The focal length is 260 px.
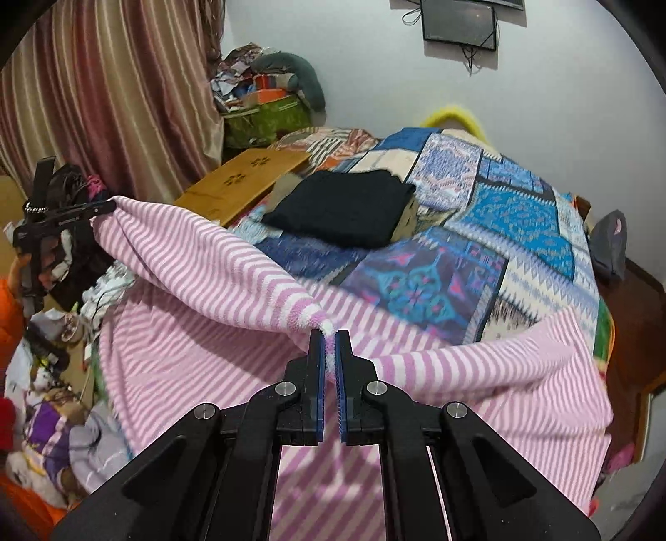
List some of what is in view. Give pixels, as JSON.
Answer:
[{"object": "pants", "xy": [233, 271]}]

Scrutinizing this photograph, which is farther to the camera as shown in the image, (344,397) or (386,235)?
(386,235)

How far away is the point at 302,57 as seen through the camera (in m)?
1.28

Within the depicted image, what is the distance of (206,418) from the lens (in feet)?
0.20

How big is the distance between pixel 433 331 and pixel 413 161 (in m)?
0.51

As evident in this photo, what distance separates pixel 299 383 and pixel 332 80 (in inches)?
72.16

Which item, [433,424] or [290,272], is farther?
[290,272]

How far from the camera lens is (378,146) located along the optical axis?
2.490ft

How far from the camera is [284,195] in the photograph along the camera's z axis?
0.56 m

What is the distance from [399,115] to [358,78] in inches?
14.03

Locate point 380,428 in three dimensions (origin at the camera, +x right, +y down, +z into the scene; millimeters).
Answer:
(16, 44, 64)

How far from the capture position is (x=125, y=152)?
1.05 metres

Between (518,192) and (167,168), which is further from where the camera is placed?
(167,168)

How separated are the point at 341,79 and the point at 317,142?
788 mm

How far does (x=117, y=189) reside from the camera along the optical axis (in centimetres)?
109.4

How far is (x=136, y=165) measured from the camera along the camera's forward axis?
44.84 inches

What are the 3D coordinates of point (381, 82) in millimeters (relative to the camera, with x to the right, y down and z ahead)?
(343, -1177, 1208)

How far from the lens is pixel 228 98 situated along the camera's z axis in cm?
141.1
